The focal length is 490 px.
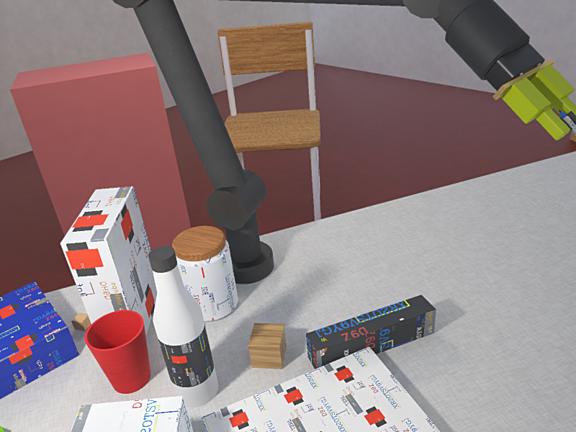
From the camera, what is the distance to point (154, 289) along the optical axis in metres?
0.842

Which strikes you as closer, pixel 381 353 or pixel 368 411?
pixel 368 411

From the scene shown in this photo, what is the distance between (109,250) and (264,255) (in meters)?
0.301

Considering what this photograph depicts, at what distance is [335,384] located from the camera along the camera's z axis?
0.637 metres

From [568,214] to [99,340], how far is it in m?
0.898

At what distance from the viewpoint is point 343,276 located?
0.867 meters

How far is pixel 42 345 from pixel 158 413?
0.277m

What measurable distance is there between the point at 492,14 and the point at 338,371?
19.63 inches

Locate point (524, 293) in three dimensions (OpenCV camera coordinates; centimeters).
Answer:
(38.4, 12.6, 79.0)

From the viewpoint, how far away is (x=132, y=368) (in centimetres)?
65.6

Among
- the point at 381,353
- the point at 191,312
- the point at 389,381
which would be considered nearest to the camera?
the point at 191,312

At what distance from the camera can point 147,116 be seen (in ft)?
6.230

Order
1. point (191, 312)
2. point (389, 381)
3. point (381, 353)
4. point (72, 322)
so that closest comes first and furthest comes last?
point (191, 312) → point (389, 381) → point (381, 353) → point (72, 322)

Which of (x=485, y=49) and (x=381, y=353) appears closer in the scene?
(x=485, y=49)

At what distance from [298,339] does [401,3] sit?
50.6 centimetres

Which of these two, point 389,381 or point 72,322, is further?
point 72,322

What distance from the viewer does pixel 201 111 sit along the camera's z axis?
74.4 centimetres

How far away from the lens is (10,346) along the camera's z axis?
2.276 ft

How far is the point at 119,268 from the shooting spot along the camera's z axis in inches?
27.03

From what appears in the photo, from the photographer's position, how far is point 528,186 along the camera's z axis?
1088 millimetres

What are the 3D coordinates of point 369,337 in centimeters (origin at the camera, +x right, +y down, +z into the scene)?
(11.4, 17.0, 68.2)

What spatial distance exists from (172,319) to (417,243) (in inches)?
20.94

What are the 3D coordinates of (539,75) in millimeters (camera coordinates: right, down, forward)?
(316, -177, 612)
